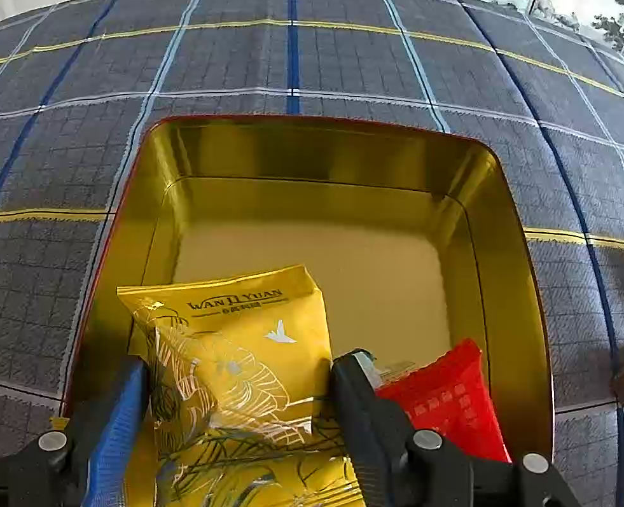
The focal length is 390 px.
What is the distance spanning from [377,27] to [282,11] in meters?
0.093

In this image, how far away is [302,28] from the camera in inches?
12.37

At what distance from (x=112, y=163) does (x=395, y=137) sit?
172mm

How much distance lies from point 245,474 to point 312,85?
0.255 metres

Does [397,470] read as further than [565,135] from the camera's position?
No

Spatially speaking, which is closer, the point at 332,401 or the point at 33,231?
the point at 332,401

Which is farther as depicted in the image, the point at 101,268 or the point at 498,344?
the point at 498,344

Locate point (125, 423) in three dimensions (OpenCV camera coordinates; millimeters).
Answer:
(-44, 42, 82)

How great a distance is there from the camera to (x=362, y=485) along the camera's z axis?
0.082 m

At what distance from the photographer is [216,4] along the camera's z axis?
33.5cm

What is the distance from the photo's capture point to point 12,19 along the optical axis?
34.8 cm

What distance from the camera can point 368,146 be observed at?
192 millimetres

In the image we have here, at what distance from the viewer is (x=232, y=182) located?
0.211m

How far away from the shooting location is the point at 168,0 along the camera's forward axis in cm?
34.2

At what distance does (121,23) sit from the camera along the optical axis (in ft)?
1.038

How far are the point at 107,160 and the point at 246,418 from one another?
20.2 cm

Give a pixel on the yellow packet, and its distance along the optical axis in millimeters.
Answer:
[243,379], 99 millimeters

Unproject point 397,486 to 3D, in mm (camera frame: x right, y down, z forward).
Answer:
(19, 46, 68)

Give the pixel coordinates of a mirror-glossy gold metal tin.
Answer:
[516, 239]
